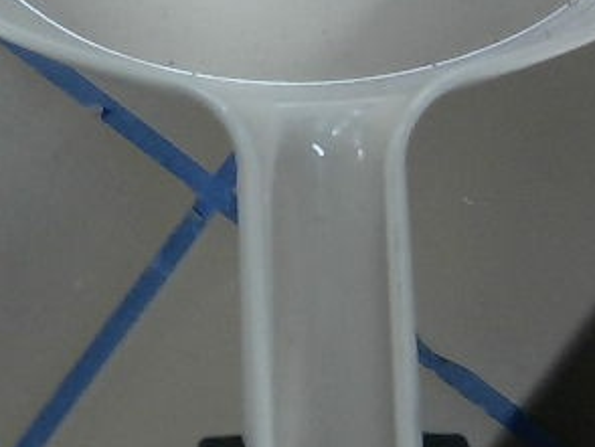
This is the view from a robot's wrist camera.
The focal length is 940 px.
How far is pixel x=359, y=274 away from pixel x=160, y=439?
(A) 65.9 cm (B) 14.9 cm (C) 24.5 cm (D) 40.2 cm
(C)
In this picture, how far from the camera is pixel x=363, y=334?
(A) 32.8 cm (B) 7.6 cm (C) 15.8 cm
(C)
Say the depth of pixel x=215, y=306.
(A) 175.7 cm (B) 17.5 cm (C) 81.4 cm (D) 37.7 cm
(D)
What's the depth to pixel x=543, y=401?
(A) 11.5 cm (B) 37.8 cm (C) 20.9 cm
(B)
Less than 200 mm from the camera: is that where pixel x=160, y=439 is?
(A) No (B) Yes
(A)
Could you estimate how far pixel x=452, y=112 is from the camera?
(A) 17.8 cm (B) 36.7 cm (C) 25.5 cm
(B)
